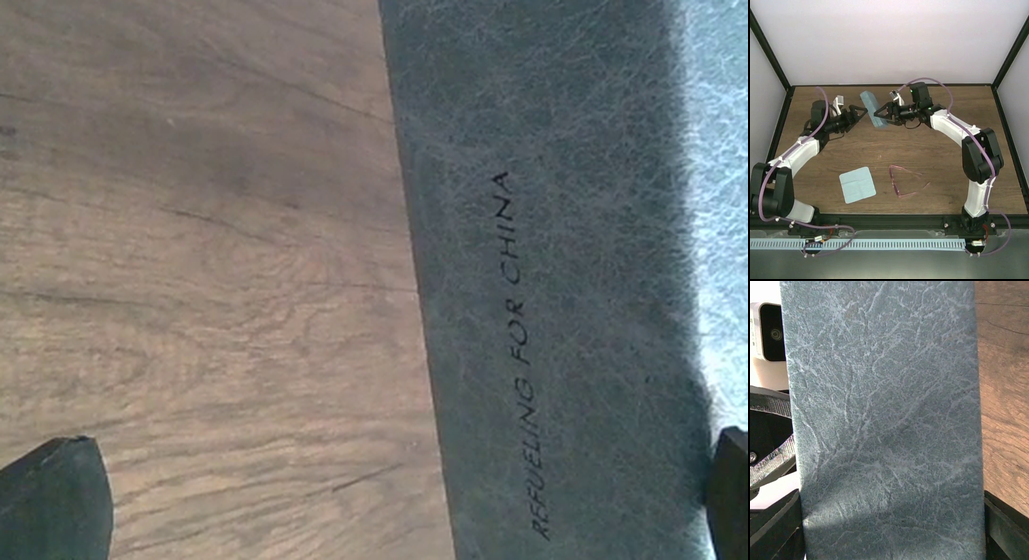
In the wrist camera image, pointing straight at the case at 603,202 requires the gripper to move up.
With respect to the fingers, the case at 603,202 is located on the right.
